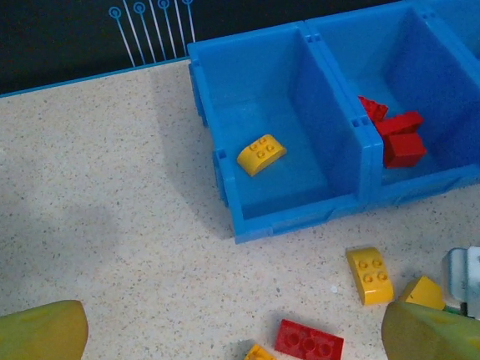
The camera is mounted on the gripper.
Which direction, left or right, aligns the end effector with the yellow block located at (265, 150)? right
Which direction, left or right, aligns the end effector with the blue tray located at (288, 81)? right
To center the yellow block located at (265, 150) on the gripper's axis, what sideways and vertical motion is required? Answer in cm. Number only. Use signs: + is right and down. 4.3, 6.5
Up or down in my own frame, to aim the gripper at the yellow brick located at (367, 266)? down
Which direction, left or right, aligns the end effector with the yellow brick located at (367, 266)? right
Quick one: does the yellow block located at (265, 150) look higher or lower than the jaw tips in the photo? higher
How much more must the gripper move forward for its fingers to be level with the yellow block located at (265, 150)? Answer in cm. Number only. 34.8
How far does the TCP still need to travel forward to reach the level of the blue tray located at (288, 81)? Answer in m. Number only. 0.429
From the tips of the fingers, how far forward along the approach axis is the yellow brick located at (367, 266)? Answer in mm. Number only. 222
